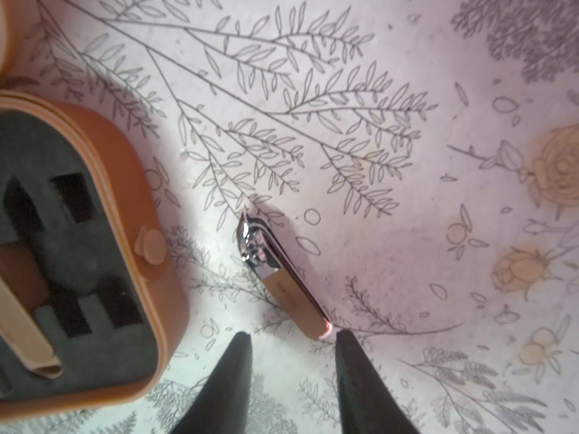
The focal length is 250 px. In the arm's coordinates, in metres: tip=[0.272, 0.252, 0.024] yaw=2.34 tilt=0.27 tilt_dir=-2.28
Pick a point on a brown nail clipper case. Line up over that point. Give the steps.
Brown nail clipper case: at (50, 168)
Going straight down, the gripper lands at: (294, 324)
Gap right in the picture: about -0.081 m
Gap up in the picture: about 0.063 m
Picture right, in the arm's axes = (cos(yaw), sin(yaw)) = (cos(2.34), sin(2.34)) = (-0.696, 0.718)
Picture up, in the arm's axes = (-sin(yaw), cos(yaw)) = (-0.718, -0.696)
Move = gap right * picture right + gap up * picture up = -0.081 * (-0.696, 0.718) + 0.063 * (-0.718, -0.696) = (0.011, -0.102) m
Goal = tip + move = (0.272, 0.252) + (0.011, -0.102) = (0.283, 0.150) m
Length of the move = sqrt(0.011^2 + (-0.102)^2) = 0.103 m
Lined up before the move (within 0.02 m)? 0.103 >= 0.02, so no
